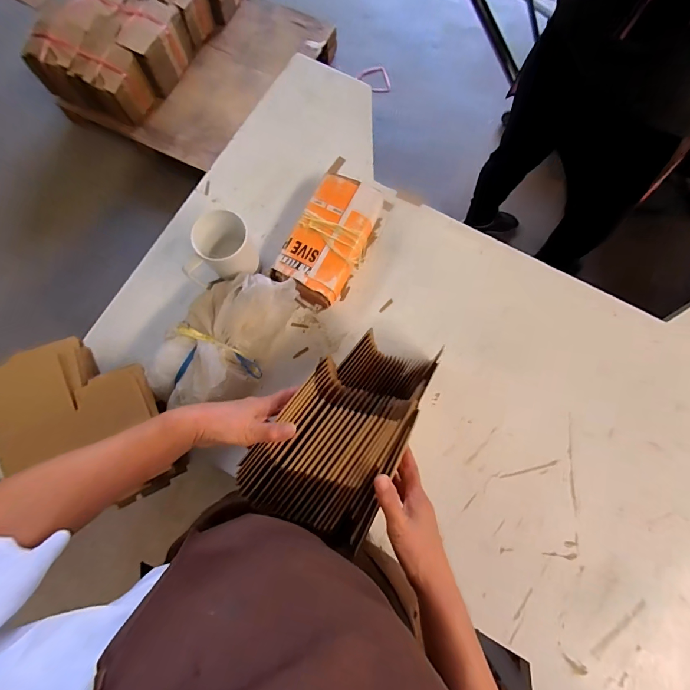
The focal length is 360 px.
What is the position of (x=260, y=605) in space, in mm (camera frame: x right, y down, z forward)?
(-52, 161, 220)

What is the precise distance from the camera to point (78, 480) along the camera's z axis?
32.2 centimetres

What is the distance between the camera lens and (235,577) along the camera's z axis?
0.756 feet

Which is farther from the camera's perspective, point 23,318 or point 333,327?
point 23,318

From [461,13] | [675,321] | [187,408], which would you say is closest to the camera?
[187,408]

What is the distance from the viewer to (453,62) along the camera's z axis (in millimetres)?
1632

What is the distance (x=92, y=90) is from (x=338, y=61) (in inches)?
43.56

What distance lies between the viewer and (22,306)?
67.78 inches

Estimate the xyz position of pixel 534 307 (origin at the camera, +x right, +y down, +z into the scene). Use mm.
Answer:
(337, -67, 636)

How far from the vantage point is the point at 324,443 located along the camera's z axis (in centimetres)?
41.8

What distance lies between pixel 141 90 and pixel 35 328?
122.5 centimetres

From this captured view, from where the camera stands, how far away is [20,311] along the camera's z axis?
1719mm

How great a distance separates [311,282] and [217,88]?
1.544 m

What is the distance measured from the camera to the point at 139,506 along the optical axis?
121.3 cm

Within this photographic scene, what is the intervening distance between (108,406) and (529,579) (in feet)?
2.319

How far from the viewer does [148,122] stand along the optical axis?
5.041 feet

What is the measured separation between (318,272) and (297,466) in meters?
0.338

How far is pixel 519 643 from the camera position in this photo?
21.50 inches

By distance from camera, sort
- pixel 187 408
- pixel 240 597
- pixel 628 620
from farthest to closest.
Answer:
pixel 628 620, pixel 187 408, pixel 240 597

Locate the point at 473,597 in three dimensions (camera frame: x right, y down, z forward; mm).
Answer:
(201, 394, 559)

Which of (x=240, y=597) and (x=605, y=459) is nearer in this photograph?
(x=240, y=597)

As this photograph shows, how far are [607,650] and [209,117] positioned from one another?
6.883 feet

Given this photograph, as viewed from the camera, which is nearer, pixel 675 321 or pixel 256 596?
pixel 256 596
